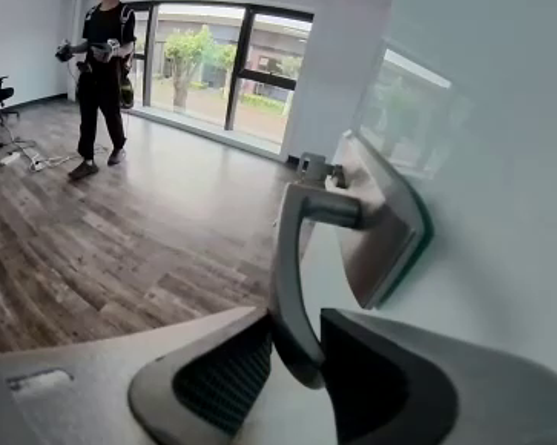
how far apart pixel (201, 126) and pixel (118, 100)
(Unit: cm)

151.1 cm

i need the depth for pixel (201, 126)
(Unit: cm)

314.1 cm

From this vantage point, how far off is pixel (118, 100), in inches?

67.0 in

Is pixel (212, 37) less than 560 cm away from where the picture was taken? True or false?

true

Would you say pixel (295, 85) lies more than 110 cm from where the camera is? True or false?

true

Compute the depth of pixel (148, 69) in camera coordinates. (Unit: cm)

302.8 cm

